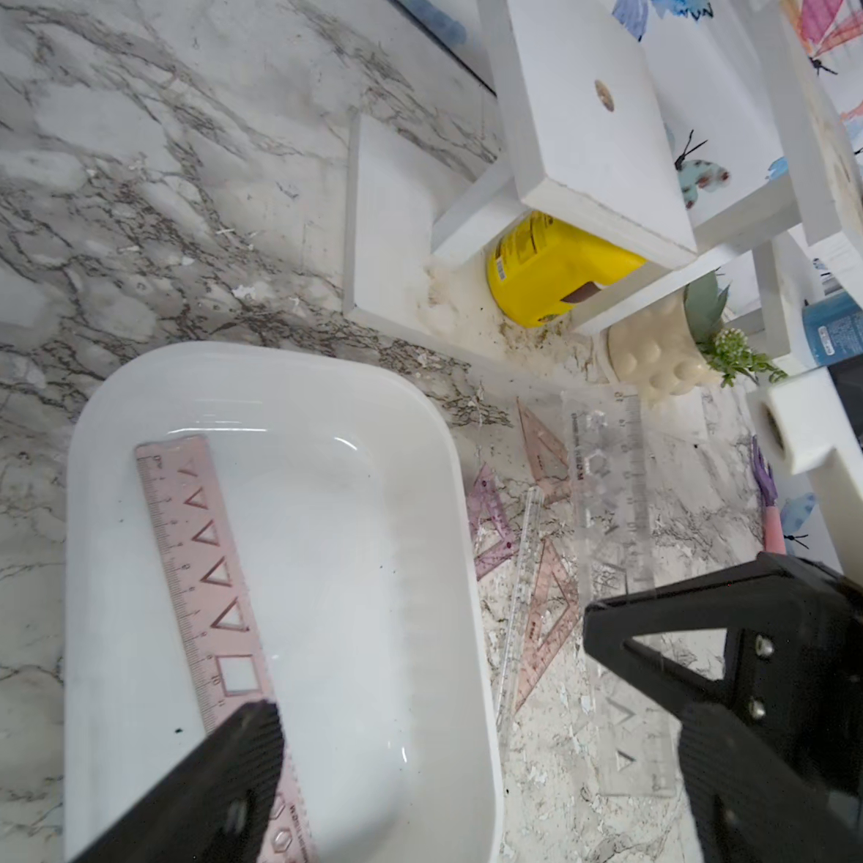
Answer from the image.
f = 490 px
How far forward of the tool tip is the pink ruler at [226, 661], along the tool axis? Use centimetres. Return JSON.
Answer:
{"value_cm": 10.2}
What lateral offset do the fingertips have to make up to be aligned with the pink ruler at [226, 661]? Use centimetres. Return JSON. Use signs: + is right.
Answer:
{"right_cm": -11.8}
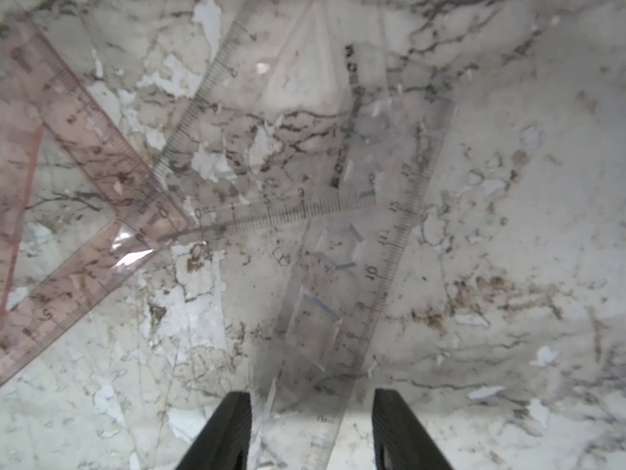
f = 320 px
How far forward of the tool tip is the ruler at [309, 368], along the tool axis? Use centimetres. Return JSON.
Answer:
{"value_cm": 1.2}
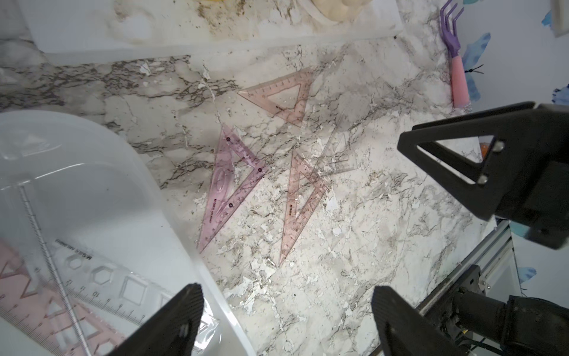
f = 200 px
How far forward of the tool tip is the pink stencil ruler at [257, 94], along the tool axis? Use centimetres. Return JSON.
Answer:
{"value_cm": 19.6}
